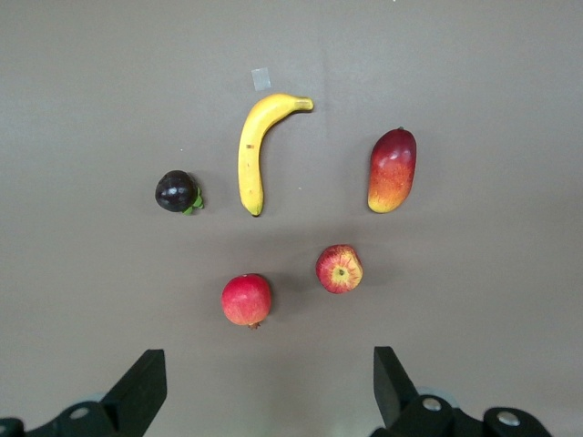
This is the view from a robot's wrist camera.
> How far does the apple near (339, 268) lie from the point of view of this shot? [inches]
About 20 in from the camera.
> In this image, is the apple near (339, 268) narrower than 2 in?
no
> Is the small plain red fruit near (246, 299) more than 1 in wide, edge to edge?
yes
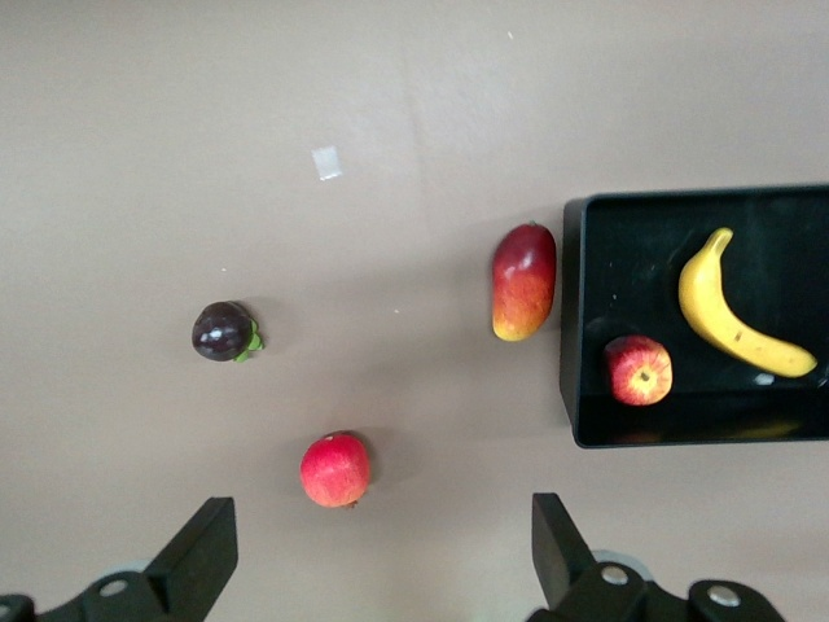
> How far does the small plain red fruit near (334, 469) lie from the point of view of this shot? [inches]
About 21 in from the camera.
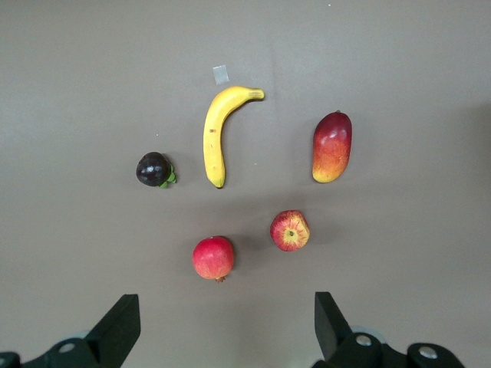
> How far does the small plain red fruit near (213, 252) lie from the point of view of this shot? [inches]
About 21 in from the camera.
